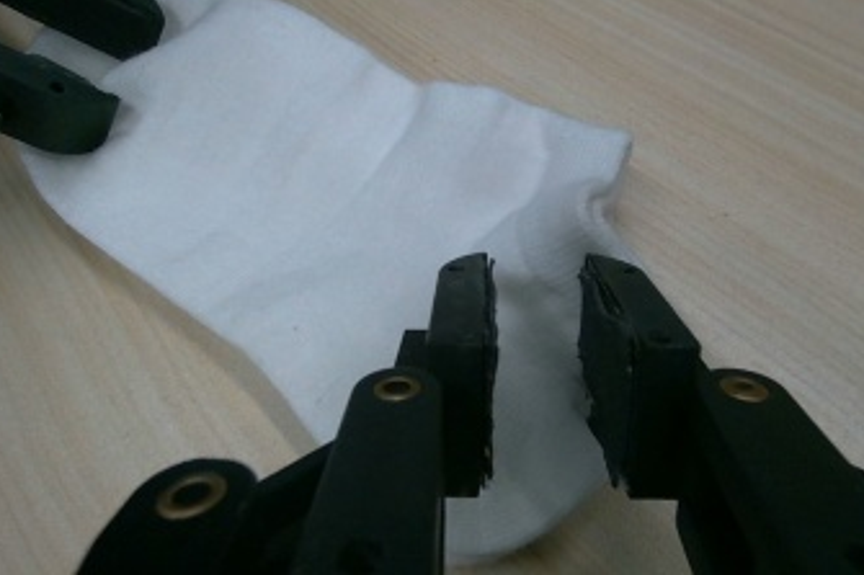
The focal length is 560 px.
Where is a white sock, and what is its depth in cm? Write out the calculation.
Position in the image: (295, 176)
Edge pixels: (243, 347), (471, 87)
Size in the image = sqrt((471 - 243)^2 + (347 - 87)^2) = 346 px
Actual size ≈ 7.9 cm
Distance = focal length * actual size / size in the image = 560 * 7.9 / 346 = 12.8 cm
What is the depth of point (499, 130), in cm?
12.9
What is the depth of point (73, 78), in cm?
13.4
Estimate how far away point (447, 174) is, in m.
0.13
